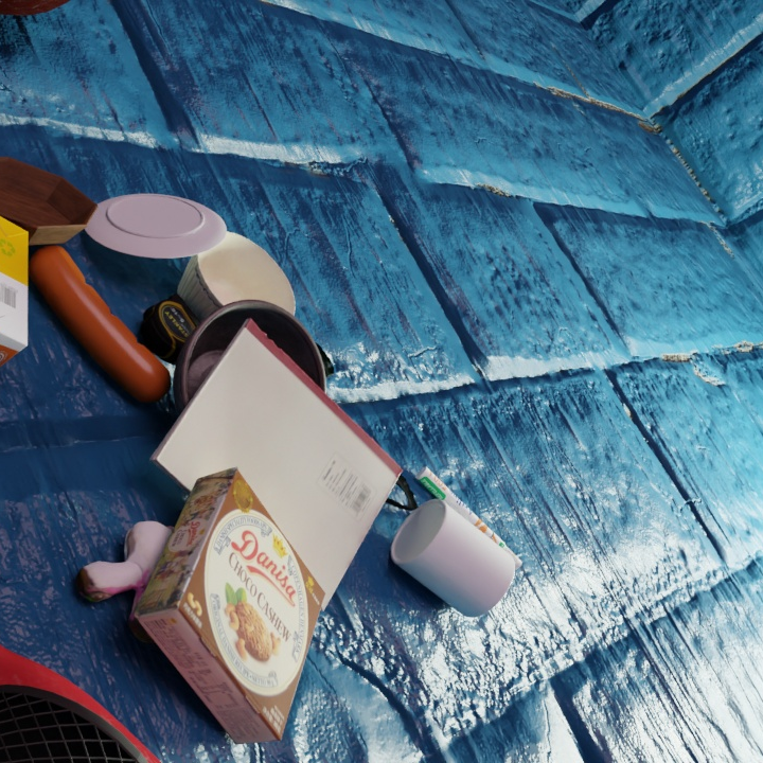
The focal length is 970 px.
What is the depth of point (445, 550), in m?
0.899
